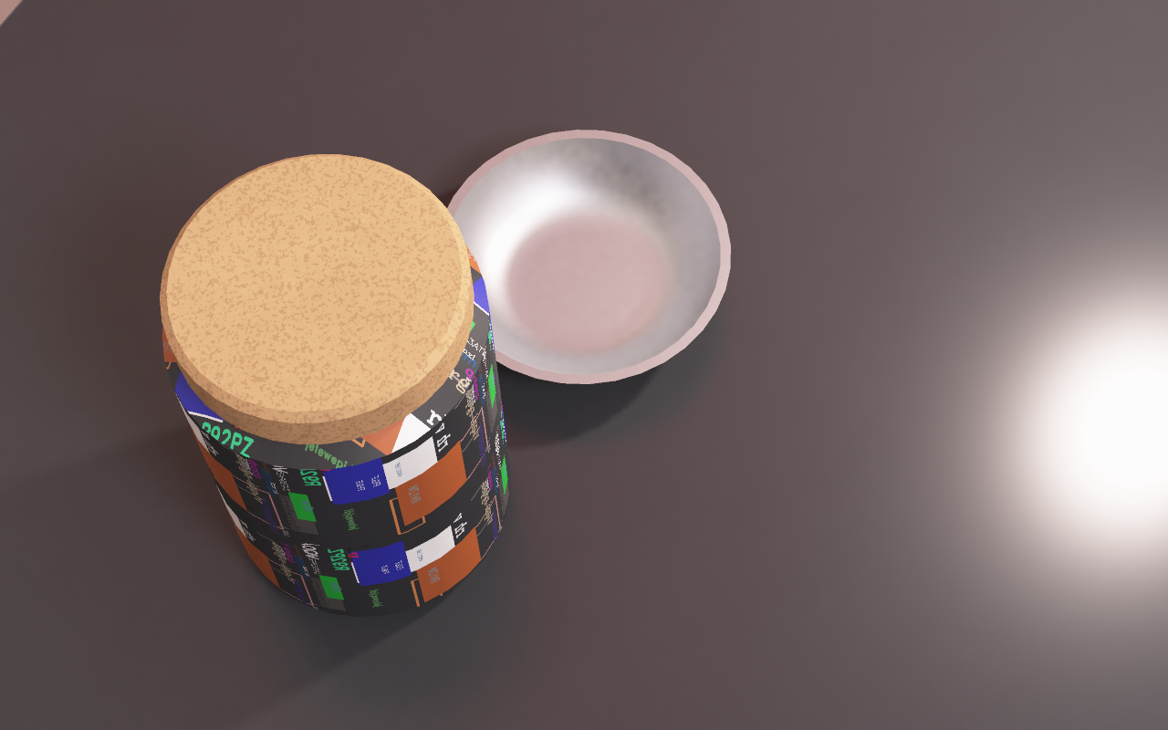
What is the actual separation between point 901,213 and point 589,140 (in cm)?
9.8

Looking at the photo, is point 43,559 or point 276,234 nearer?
point 276,234

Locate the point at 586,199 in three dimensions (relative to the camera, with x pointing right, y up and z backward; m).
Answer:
(0.001, 0.051, -0.616)

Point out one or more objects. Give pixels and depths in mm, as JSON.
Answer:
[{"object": "jar", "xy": [340, 380], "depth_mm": 458}]

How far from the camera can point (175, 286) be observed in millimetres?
471

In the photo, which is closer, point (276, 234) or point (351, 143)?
point (276, 234)

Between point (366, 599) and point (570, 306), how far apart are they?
0.113 metres

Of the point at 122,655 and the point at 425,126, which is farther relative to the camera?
the point at 425,126

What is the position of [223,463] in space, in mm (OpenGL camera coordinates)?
(-87, -24, -488)

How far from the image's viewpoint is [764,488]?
0.576 m

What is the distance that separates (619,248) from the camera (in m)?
0.610

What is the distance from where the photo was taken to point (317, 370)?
0.459m

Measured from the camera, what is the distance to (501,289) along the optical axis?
0.604 meters

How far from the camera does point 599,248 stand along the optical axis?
61.0 cm

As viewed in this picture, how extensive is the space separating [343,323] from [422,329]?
0.061ft

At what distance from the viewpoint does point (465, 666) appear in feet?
1.816

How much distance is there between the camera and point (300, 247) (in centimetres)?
47.5
